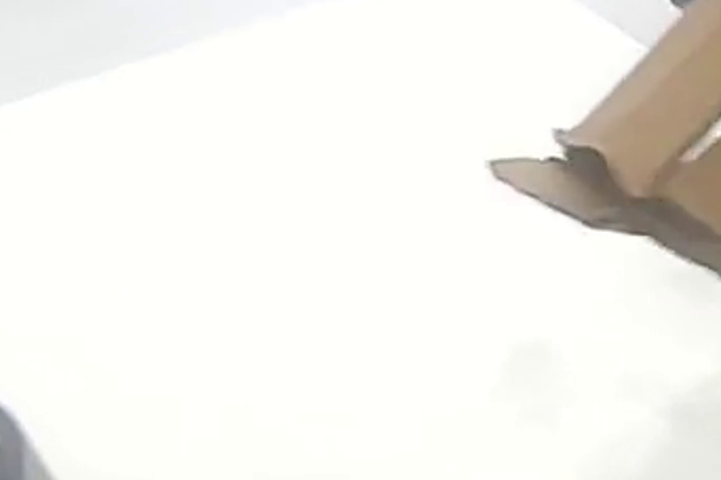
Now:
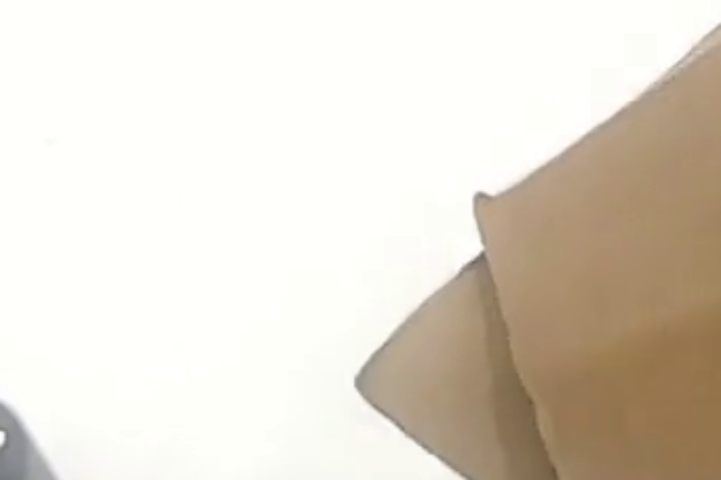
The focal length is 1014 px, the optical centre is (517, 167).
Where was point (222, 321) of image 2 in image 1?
[264, 449]
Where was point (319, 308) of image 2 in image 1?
[347, 444]
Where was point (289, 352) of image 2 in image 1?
out of view
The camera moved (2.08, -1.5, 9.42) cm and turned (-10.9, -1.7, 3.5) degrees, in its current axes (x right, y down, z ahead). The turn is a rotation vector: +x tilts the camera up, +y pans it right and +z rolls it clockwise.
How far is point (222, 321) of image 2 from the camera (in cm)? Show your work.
In image 1: (264, 449)
Lens distortion: small
Without the rotation = (264, 449) rotated by (10.9, 1.7, -3.5) degrees = (315, 261)
Disparity in x = 315 - 222 = 93 px
Pixels from centre = 315 - 517 = -202 px
Depth = (focal length * move right - pixels from centre * move ahead) / disparity = (1014 * 2.08 - (-202) * 9.42) / 93 = (2109.12 - (-1902.84)) / 93 = 4011.96 / 93 = 43.1 cm
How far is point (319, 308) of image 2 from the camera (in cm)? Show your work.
In image 1: (347, 444)
Lens distortion: small
Without the rotation = (347, 444) rotated by (10.9, 1.7, -3.5) degrees = (394, 252)
Disparity in x = 394 - 319 = 75 px
Pixels from centre = 394 - 517 = -123 px
Depth = (focal length * move right - pixels from centre * move ahead) / disparity = (1014 * 2.08 - (-123) * 9.42) / 75 = (2109.12 - (-1158.66)) / 75 = 3267.78 / 75 = 43.6 cm
